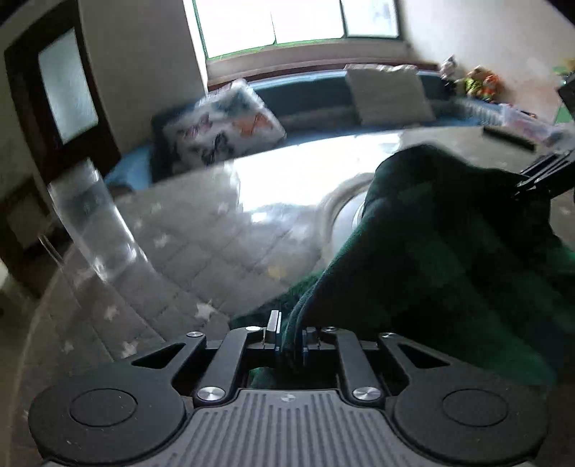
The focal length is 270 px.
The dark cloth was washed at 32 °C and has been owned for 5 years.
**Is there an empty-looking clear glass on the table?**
Yes, a clear glass stands on the left side of the table.

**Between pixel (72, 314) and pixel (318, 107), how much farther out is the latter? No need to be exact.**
around 1.4 metres

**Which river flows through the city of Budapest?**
The Danube

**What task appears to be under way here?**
Handling or folding a dark cloth

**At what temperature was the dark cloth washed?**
32 °C

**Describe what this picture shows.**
A black gripper is at a dark green and black cloth on a shiny table, with a clear glass to the left and a blue sofa with cushions under a window behind.

